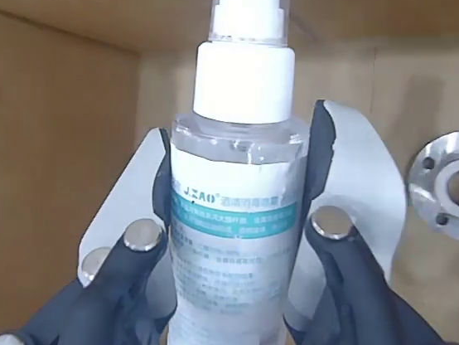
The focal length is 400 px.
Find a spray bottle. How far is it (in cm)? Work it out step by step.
Position in the image: (239, 154)
Endpoints: (171, 156), (304, 169)
Size in pixels = sqrt((304 - 171)^2 + (169 - 156)^2) = 134 px
True size: about 3.6 cm
Depth = focal length * true size / size in pixels = 400 * 3.6 / 134 = 10.7 cm
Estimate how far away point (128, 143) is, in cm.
29.8
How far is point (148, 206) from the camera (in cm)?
9.9
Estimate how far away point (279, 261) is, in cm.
11.1
